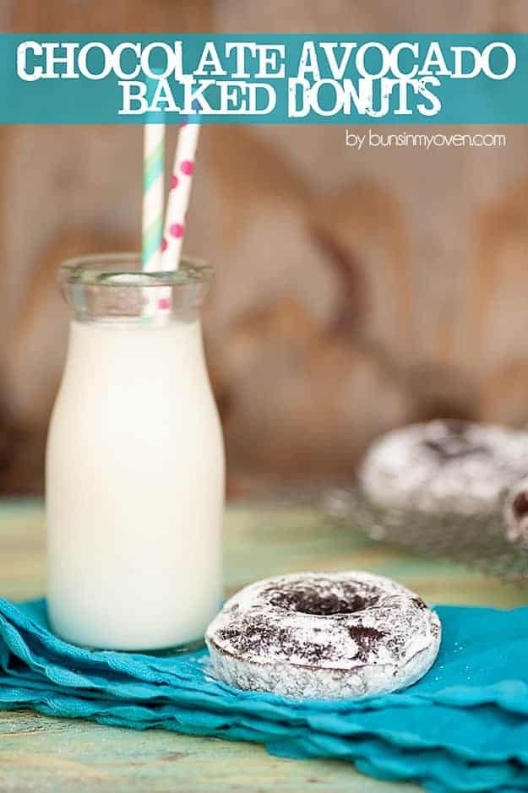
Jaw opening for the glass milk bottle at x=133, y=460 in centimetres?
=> 6.2
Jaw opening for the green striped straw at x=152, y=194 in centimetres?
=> 0.7
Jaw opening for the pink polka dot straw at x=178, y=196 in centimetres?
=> 0.7
